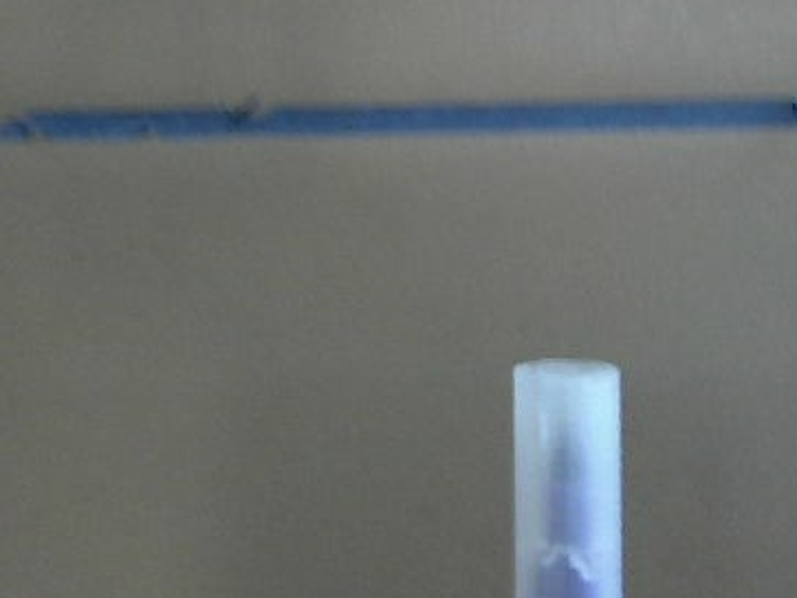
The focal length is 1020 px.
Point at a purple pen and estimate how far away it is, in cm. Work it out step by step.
Position in the image: (566, 517)
Endpoints: (514, 526), (621, 526)
Span in the image = 621 - 514 = 107 px
Actual span ≈ 1.5 cm
Depth = focal length * actual span / span in the image = 1020 * 1.5 / 107 = 14.3 cm
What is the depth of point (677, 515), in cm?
29.6
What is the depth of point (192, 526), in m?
0.299
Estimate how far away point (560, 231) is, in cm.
31.9
